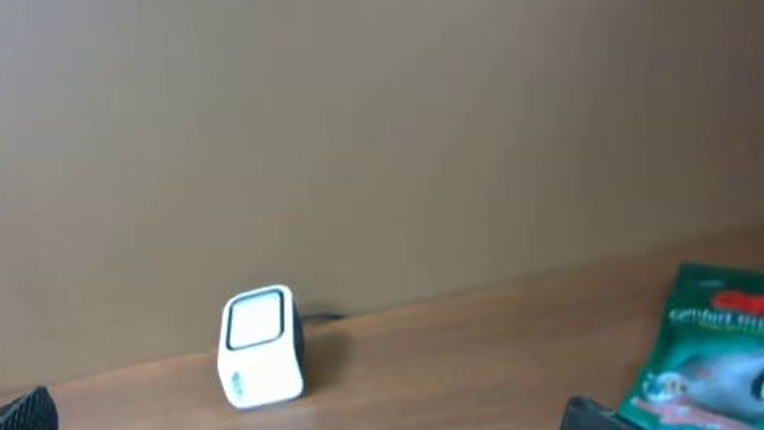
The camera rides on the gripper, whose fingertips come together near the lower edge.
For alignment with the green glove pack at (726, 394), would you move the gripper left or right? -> Right.
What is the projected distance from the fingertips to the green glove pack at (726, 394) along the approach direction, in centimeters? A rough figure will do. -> Roughly 23 centimeters.
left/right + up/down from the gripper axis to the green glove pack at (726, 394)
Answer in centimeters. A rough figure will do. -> 31 centimeters to the right, 20 centimeters down.
